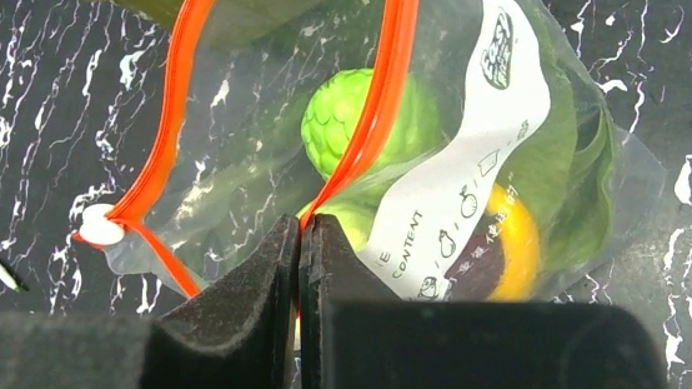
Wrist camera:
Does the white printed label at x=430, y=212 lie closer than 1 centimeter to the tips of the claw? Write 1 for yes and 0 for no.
0
